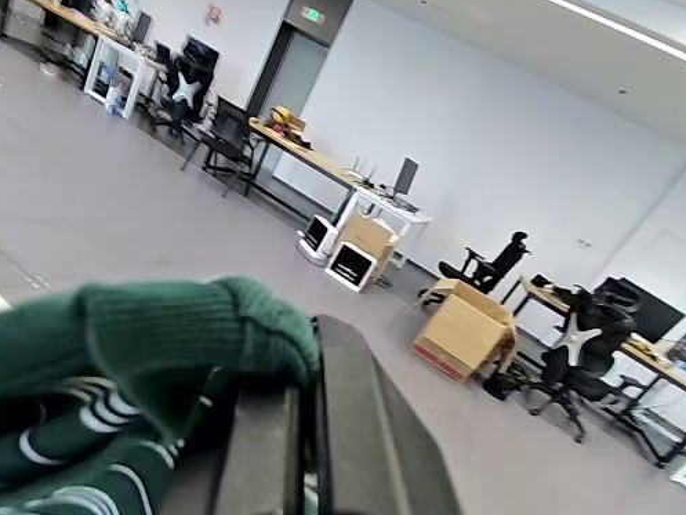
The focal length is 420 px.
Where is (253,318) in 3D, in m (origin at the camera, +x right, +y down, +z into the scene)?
(-0.015, 0.010, 0.067)

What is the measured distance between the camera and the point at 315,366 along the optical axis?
0.225 feet

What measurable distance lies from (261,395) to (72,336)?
38mm

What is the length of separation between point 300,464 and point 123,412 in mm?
52

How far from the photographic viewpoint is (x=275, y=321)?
0.068 metres

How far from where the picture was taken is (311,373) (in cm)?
6.8

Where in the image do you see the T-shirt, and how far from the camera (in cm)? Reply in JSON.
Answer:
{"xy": [149, 334], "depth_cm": 6.8}

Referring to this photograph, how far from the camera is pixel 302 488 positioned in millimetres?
65

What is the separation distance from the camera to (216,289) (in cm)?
7.0

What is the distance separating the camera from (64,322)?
7.4 centimetres

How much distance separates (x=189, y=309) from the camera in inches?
2.65

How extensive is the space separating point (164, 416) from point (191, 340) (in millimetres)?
18

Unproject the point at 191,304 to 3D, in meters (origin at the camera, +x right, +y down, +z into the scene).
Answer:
(-0.025, 0.008, 0.068)

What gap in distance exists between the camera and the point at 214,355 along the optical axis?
0.066 metres
